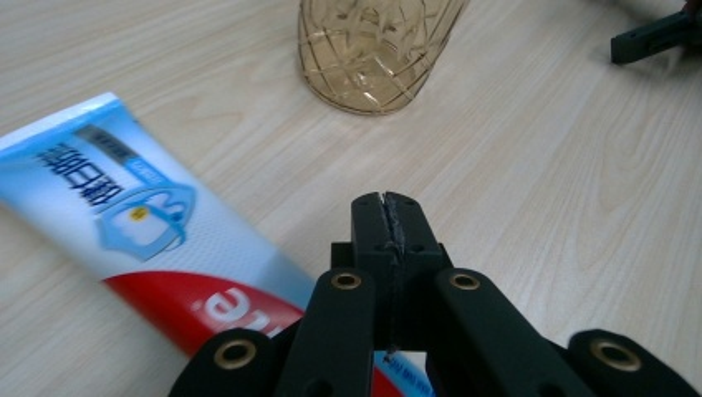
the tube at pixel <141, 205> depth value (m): 0.117
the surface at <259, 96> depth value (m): 0.180
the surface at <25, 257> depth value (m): 0.124
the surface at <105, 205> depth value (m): 0.116
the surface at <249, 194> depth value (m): 0.153
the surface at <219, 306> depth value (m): 0.104
